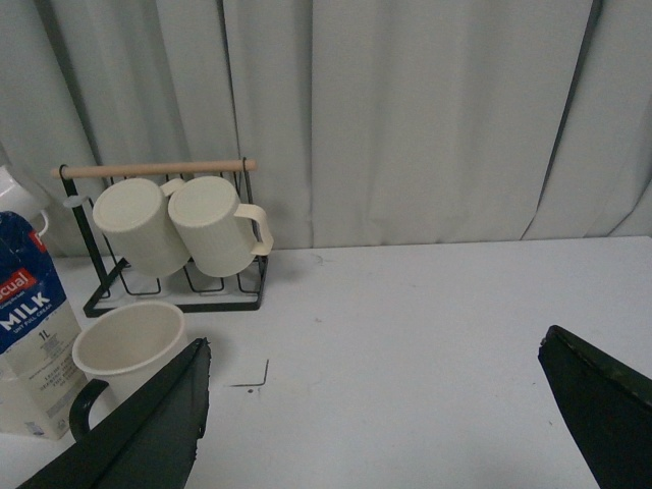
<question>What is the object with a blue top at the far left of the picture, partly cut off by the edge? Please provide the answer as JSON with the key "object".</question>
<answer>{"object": "milk carton"}</answer>
<question>Estimate the camera's range to the spot at pixel (348,235). [centimeters] Answer in a sentence.</question>
<answer>The spot at pixel (348,235) sits about 63.4 centimeters away.</answer>
<question>What depth does the camera see the cup at (127,351) at, in centimeters? Answer in a sentence.</question>
<answer>I'd estimate 40.2 centimeters.</answer>
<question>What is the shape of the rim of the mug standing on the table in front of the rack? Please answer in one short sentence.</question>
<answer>The rim of the mug is round.</answer>
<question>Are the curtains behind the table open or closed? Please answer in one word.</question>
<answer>Closed</answer>
